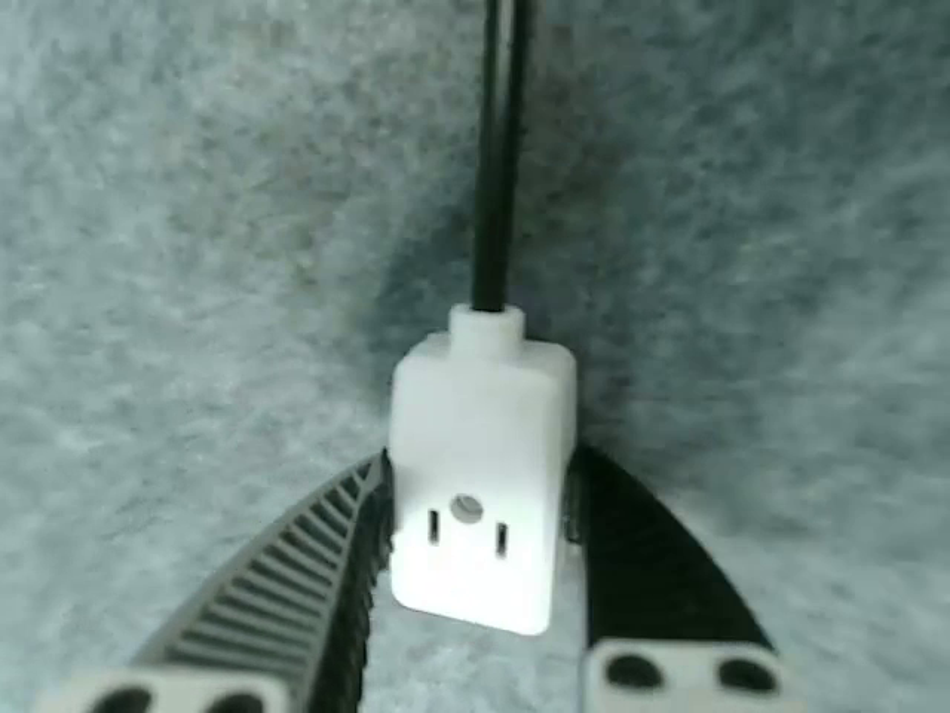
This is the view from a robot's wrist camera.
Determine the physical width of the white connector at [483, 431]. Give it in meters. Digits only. 0.031
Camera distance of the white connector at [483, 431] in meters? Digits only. 0.114
